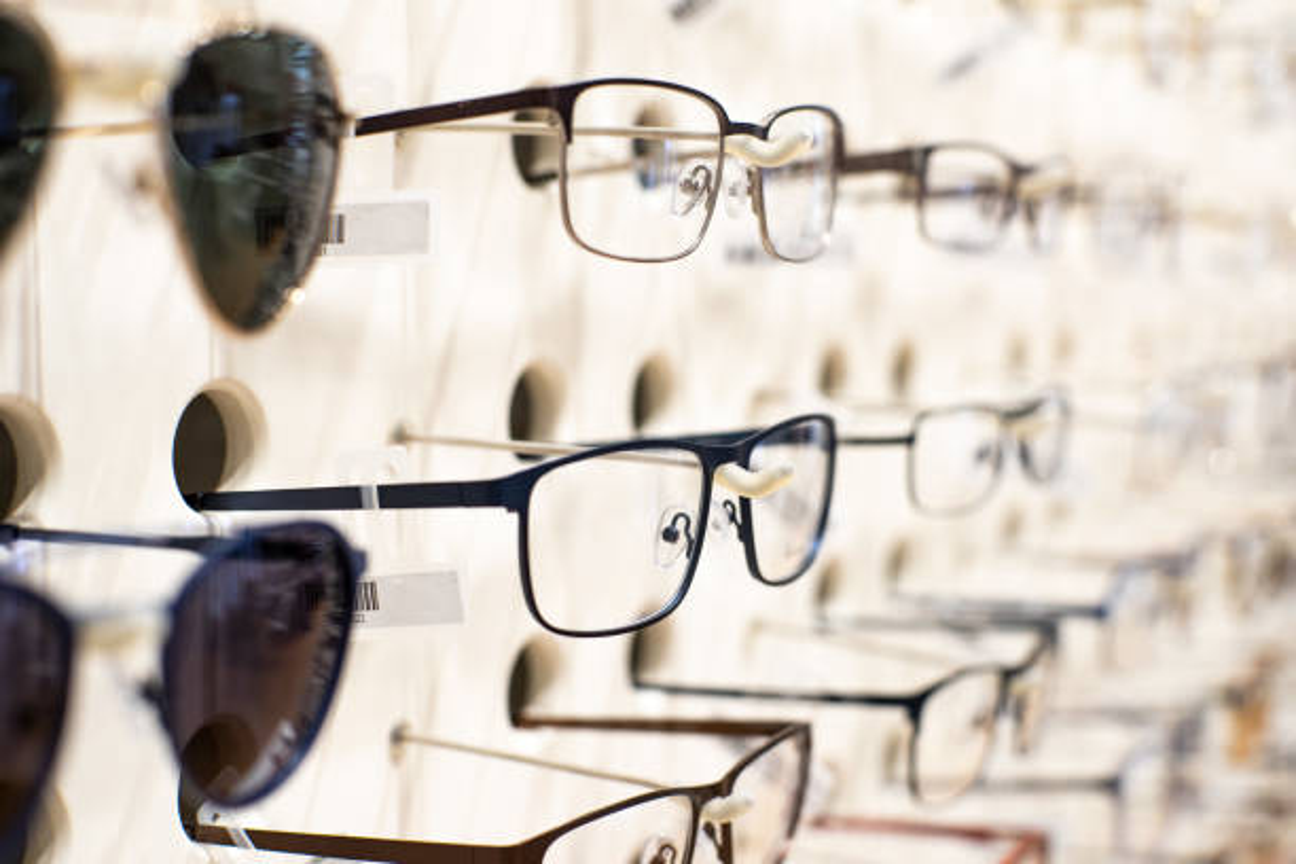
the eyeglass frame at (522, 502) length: 0.128m
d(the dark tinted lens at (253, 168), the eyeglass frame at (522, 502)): 0.089m
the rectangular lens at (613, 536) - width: 0.050m
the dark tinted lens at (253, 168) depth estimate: 0.426m
